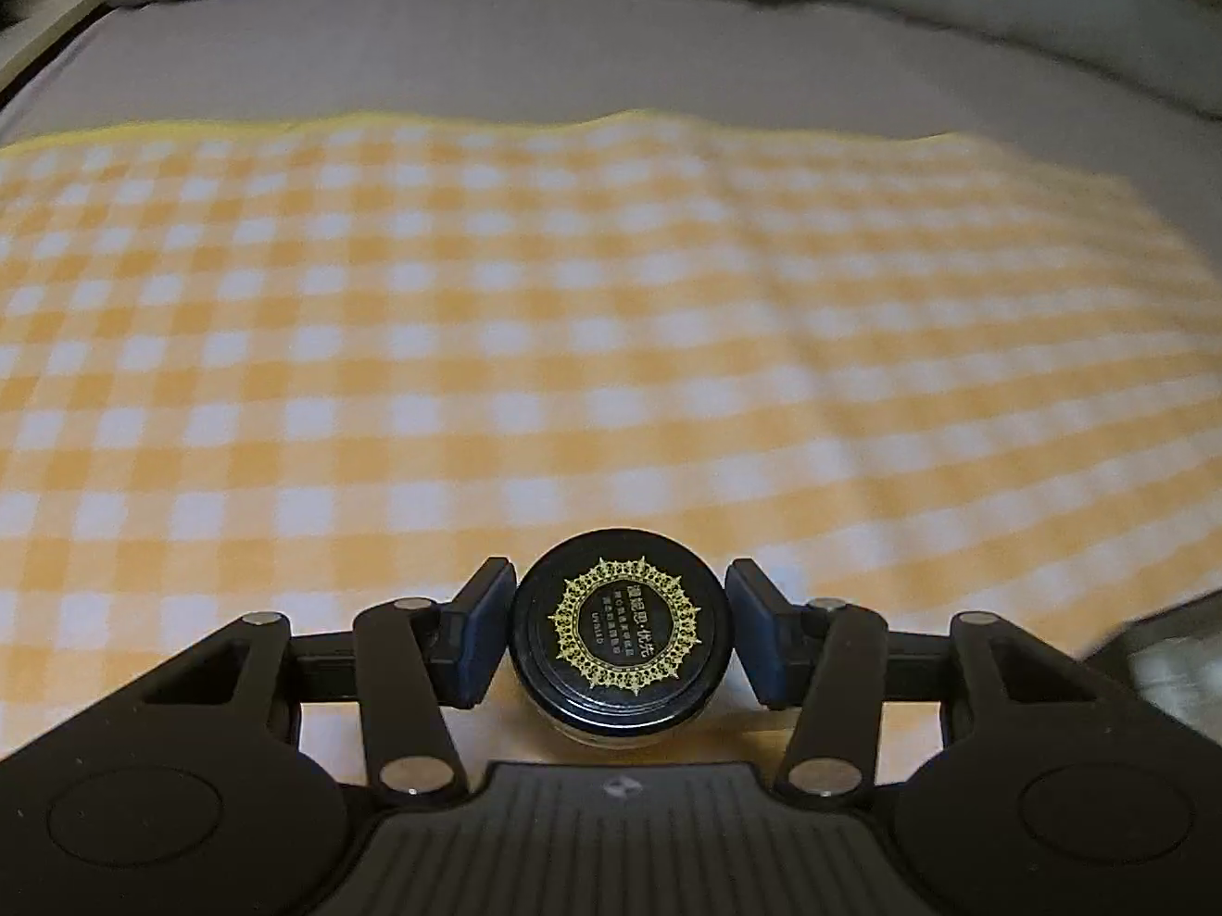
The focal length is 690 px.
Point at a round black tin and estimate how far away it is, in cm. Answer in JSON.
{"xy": [620, 621], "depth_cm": 13.6}
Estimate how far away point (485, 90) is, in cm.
42.7
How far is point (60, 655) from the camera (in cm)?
15.1
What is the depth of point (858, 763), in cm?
6.3
